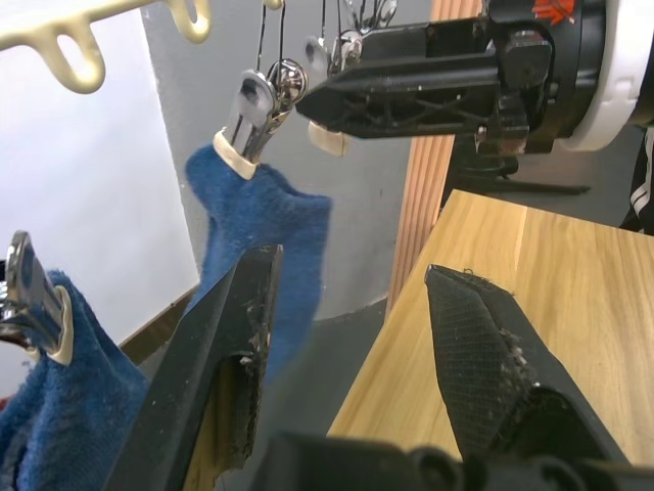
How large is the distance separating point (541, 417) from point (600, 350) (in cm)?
32.4

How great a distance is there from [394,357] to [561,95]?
0.247m

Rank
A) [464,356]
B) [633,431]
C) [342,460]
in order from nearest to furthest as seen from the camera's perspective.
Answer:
[342,460] < [464,356] < [633,431]

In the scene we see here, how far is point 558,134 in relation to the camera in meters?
0.142

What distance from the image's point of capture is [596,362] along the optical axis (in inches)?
12.24

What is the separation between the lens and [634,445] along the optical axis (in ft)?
0.847

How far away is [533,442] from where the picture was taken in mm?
64

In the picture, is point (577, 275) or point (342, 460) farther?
point (577, 275)

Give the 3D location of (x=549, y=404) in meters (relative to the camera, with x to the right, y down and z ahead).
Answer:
(0.034, 0.024, 0.061)

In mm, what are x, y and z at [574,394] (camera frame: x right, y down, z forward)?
(38, 22, 61)

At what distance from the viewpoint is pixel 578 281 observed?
1.245 ft

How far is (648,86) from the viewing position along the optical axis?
0.122m

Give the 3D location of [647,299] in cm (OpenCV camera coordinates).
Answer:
(28.7, 4.7, 35.4)

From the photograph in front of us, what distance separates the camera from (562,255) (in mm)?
410

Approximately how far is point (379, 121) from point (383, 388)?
0.755 ft

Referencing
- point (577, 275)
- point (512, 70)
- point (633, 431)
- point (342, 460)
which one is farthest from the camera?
point (577, 275)

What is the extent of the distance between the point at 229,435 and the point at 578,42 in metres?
0.143

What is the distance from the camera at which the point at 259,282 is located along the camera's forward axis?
77 mm

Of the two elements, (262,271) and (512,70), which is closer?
(262,271)

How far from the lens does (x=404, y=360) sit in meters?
0.328

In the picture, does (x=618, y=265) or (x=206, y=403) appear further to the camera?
(x=618, y=265)

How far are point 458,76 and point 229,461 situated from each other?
12.2 cm
